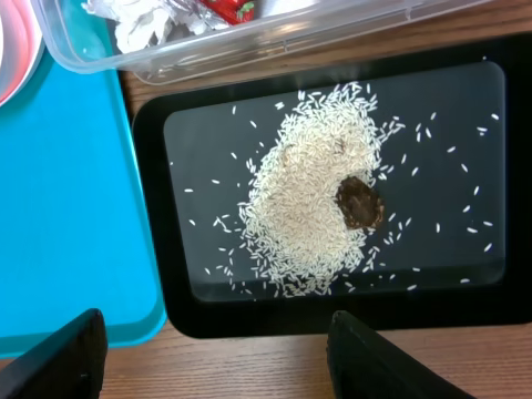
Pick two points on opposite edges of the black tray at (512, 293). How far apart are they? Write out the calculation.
Physical size ≈ 19.3 cm
Edges: (345, 65), (390, 327)
Apparent size = sqrt((390 - 345)^2 + (327 - 65)^2) = 266 px
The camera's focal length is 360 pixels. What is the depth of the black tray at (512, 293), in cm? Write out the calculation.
Distance from the camera = focal length * physical size / apparent size = 360 * 19.3 / 266 = 26.1 cm
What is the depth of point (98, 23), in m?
0.258
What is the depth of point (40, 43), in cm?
27.5
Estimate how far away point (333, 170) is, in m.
0.271
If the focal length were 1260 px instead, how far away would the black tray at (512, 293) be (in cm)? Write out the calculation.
Distance from the camera = focal length * physical size / apparent size = 1260 * 19.3 / 266 = 91.4 cm
